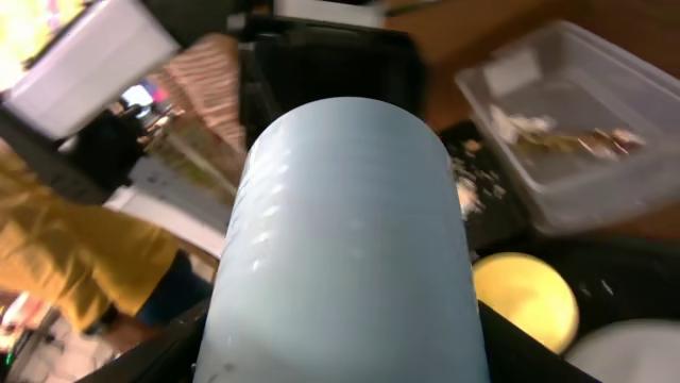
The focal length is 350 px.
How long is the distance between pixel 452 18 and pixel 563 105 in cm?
39.4

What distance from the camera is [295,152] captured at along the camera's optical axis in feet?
0.28

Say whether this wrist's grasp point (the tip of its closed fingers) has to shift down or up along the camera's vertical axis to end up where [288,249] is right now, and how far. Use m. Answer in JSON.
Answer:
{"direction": "up", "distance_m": 0.023}

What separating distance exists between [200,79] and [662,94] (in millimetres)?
1090

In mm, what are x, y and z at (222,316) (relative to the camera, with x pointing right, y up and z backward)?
(-23, -25, -69)

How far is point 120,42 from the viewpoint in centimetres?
25.3

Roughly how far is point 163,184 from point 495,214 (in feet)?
1.50

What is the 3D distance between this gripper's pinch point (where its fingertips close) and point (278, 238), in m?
0.04

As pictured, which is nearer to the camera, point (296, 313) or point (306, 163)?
point (296, 313)

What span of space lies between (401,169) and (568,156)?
1.772ft

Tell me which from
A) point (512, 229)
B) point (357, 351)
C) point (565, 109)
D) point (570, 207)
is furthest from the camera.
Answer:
point (565, 109)

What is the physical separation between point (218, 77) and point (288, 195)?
43.99 inches

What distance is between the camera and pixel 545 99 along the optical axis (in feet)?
1.98

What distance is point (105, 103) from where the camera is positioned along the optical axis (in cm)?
29.3

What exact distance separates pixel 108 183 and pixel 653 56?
31.37 inches

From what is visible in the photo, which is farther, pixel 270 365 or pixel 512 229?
pixel 512 229

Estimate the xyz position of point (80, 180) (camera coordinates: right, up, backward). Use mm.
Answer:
(-252, 10, -336)

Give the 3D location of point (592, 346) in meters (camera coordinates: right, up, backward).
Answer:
(0.256, -0.156, -0.342)

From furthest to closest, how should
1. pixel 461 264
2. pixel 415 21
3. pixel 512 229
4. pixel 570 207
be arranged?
pixel 415 21 → pixel 512 229 → pixel 570 207 → pixel 461 264

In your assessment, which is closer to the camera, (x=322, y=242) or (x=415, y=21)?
(x=322, y=242)

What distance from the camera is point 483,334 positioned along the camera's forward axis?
0.08 meters

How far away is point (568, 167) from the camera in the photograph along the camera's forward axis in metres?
0.50

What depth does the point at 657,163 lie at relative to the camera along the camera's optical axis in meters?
0.40

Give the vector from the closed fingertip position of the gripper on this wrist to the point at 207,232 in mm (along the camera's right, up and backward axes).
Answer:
(-157, -16, -323)

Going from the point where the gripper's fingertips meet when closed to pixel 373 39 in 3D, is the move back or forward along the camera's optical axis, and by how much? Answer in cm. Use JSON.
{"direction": "forward", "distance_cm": 7.9}

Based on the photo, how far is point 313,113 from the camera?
9.5 centimetres

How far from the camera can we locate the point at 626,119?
49.4cm
